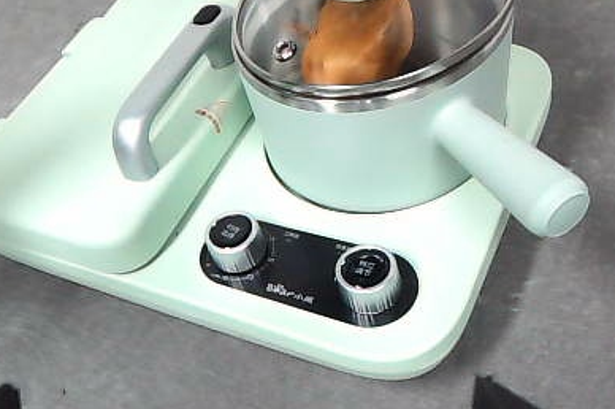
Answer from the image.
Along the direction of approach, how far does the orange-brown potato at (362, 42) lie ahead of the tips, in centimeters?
31.6 cm from the fingertips.
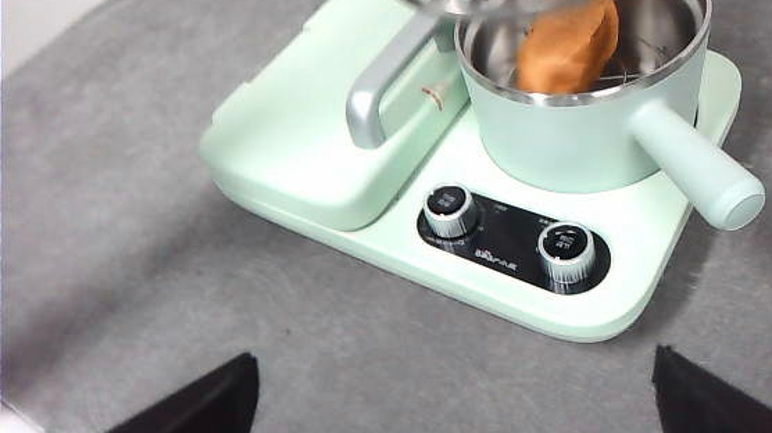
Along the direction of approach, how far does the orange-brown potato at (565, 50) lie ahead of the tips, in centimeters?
30.4 cm from the fingertips.
